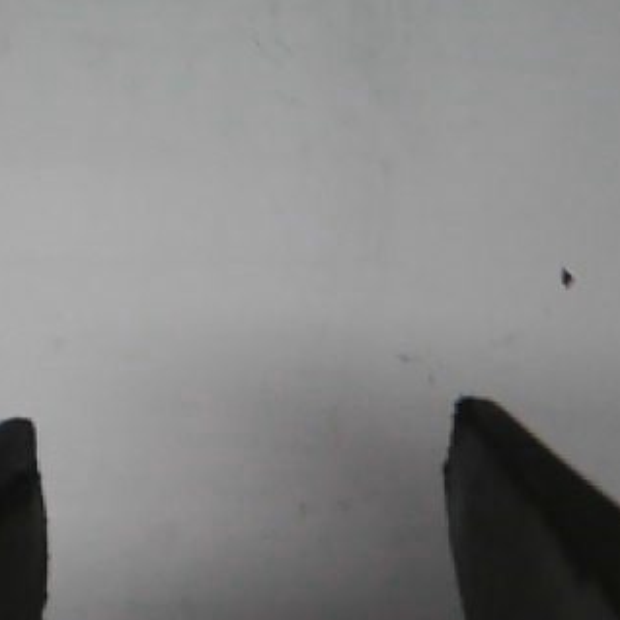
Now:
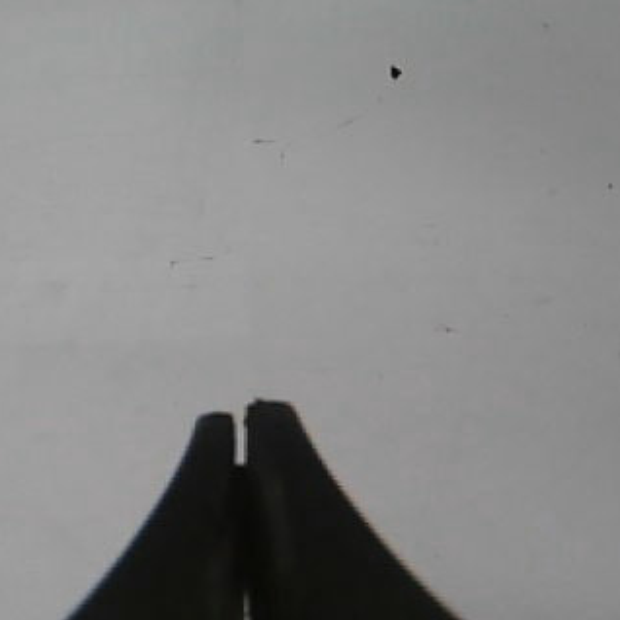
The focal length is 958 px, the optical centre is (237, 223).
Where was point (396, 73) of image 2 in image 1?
[568, 278]
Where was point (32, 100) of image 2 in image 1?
[141, 289]
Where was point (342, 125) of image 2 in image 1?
[503, 351]
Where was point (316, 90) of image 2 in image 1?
[476, 301]
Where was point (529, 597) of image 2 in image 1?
out of view
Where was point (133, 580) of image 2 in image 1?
on the gripper
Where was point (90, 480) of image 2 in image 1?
out of view
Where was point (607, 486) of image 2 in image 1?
out of view
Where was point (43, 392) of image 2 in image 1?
out of view
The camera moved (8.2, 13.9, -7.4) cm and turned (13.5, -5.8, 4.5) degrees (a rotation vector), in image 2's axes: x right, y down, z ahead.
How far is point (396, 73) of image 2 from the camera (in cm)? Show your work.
Match in image 1: (568, 278)
Lens distortion: small
With the camera's turn undone = (568, 278) rotated by (-13.5, 5.8, -4.5) degrees = (710, 486)
Parallax in y = 486 − 73 = 413 px
Pixels from centre = 486 − 223 = 263 px
Depth = (focal length × move down − pixels from centre × move ahead) / parallax = (958 × 13.9 − 263 × (-7.4)) / 413 = (13316.2 − (-1946.2)) / 413 = 15262.4 / 413 = 37.0 cm
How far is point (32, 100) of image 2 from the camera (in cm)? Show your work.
Match in image 1: (141, 289)
Lens distortion: small
With the camera's turn undone = (141, 289) rotated by (-13.5, 5.8, -4.5) degrees = (251, 527)
Parallax in y = 527 − 100 = 427 px
Pixels from centre = 527 − 223 = 304 px
Depth = (focal length × move down − pixels from centre × move ahead) / parallax = (958 × 13.9 − 304 × (-7.4)) / 427 = (13316.2 − (-2249.6)) / 427 = 15565.8 / 427 = 36.5 cm
